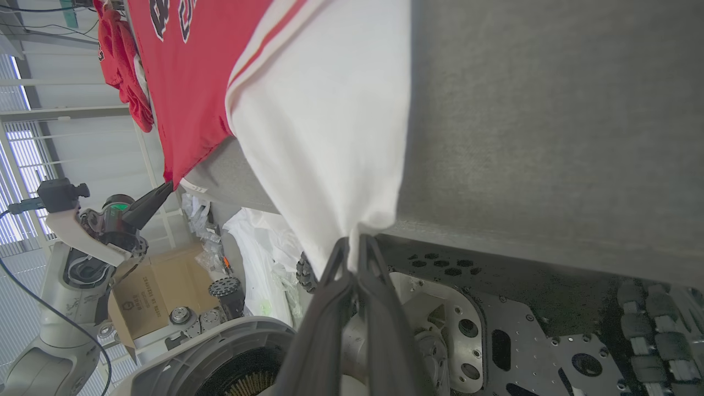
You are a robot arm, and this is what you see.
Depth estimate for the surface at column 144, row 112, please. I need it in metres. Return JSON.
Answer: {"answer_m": 0.499}
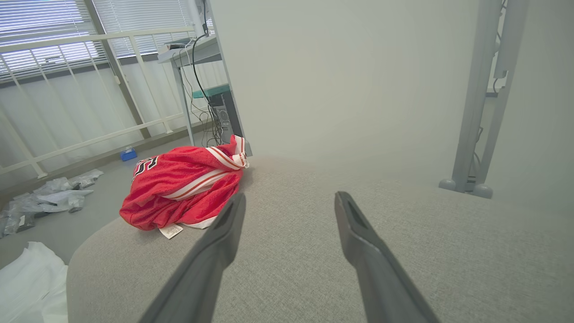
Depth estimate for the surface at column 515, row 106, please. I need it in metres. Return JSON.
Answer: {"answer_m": 0.426}
